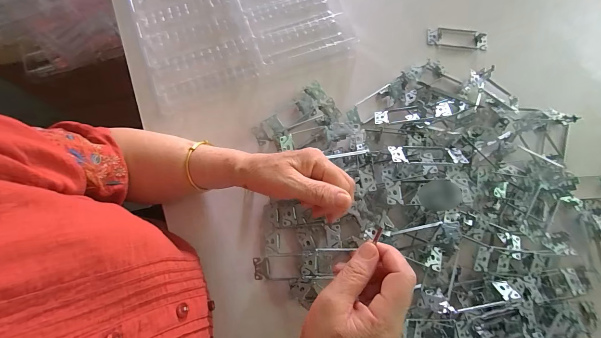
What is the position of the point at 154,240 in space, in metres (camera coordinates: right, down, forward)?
(-0.145, 0.071, 0.270)

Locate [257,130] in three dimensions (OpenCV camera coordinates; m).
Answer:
(-0.065, -0.059, 0.412)

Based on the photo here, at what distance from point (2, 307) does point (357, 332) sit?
0.241 m

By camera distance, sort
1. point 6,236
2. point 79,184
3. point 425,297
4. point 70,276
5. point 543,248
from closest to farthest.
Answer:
point 6,236 < point 70,276 < point 79,184 < point 425,297 < point 543,248

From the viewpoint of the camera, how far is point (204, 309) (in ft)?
0.948

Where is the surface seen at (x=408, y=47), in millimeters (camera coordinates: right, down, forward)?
(190, -215, 480)

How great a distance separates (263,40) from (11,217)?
15.81 inches

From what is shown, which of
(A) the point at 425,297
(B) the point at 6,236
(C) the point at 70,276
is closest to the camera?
(B) the point at 6,236

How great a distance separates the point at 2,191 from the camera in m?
0.198

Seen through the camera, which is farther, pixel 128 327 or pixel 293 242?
pixel 293 242

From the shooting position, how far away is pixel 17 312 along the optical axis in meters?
0.173

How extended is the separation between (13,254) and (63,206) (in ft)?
0.169

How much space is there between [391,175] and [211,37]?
38.4 cm

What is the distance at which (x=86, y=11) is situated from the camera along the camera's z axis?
25.40 inches

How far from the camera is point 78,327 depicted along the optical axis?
19.6 cm

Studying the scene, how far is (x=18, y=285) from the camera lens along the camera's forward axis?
176mm

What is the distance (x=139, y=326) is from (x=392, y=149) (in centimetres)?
34.9

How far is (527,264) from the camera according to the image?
0.376 metres

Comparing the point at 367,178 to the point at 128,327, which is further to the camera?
the point at 367,178

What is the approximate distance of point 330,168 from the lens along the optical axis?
11.53 inches

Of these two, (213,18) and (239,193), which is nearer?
(239,193)

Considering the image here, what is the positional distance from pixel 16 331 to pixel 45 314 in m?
0.017

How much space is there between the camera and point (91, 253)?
21.7 cm
